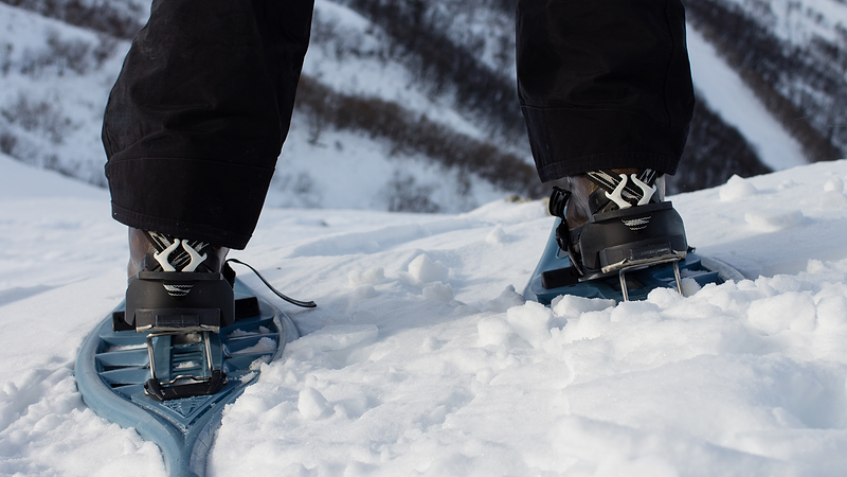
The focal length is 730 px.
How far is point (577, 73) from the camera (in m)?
0.63
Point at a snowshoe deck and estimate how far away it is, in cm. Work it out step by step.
Pixel: (610, 286)
Edges: (529, 280), (741, 276)
Span in pixels = sqrt((741 - 529)^2 + (280 - 276)^2) = 212 px
Physical span: about 21.1 cm
Depth = focal length * physical span / span in pixels = 730 * 21.1 / 212 = 72.7 cm
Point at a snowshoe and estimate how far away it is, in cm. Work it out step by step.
Pixel: (615, 242)
Edges: (547, 244), (736, 271)
Span in pixels = sqrt((736 - 547)^2 + (271 - 244)^2) = 191 px
Physical span: about 16.9 cm
Depth = focal length * physical span / span in pixels = 730 * 16.9 / 191 = 64.6 cm
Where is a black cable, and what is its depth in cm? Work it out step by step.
Pixel: (274, 289)
Edges: (227, 259), (312, 307)
Span in pixels = sqrt((312 - 227)^2 + (307 - 259)^2) = 98 px
Physical span: about 10.7 cm
Depth = focal length * physical span / span in pixels = 730 * 10.7 / 98 = 79.7 cm
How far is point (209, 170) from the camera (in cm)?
58.9
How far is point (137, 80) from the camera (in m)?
0.60
